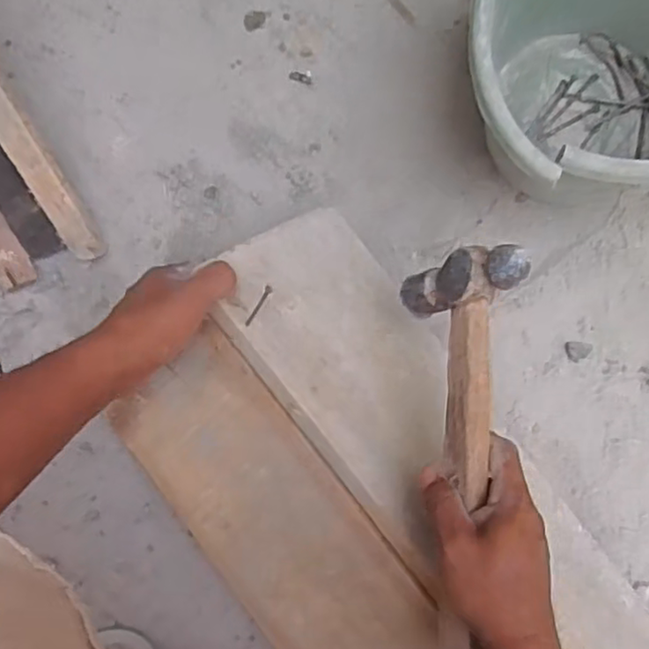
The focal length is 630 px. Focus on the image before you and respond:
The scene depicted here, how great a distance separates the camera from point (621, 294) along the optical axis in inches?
24.86

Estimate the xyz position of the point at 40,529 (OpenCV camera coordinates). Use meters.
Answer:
(-0.281, 0.205, 0.581)

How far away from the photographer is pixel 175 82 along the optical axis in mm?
664

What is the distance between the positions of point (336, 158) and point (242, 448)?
0.30m

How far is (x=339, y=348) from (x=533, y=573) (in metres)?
0.23

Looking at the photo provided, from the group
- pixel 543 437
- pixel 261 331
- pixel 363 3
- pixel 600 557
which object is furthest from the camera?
pixel 363 3

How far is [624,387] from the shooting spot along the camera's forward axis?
0.61m

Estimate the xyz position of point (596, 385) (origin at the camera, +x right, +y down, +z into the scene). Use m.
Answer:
(0.258, 0.065, 0.614)

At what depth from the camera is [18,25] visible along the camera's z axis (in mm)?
669

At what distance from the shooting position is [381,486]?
0.47 meters

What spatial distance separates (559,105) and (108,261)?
45.2cm

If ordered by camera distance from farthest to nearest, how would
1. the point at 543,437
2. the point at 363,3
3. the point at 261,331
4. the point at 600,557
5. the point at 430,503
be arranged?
the point at 363,3, the point at 543,437, the point at 600,557, the point at 261,331, the point at 430,503

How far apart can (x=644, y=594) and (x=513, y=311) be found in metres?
0.29

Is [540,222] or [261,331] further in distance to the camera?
[540,222]

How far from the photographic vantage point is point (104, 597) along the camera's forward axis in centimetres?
57.3

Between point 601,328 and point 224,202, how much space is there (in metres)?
0.38

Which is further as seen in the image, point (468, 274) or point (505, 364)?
point (505, 364)

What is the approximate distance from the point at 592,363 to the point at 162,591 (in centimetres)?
47.3

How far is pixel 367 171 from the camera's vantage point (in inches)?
25.60

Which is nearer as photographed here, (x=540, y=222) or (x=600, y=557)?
(x=600, y=557)

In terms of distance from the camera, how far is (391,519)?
460 mm

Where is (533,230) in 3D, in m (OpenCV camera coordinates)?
(0.196, -0.080, 0.634)

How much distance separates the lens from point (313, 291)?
54.2cm
